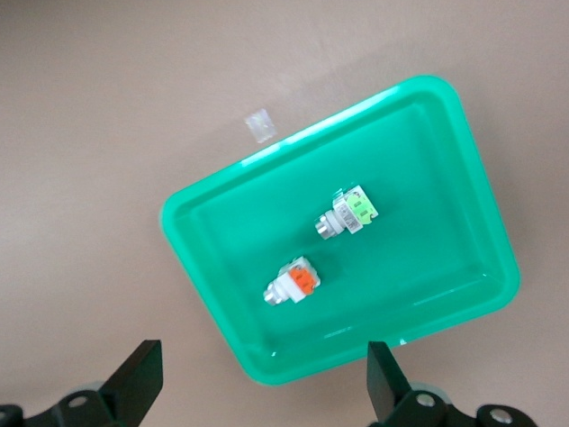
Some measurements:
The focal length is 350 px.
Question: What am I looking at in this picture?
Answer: A green tray on a plain beige surface holds two small white parts with metallic ends, one with a green section and one with an orange section, while black gripper fingers show at the bottom and a small translucent piece lies just outside the tray.

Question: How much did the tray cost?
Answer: Can't tell from the photo.

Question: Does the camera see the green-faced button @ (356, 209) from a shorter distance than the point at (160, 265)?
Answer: yes

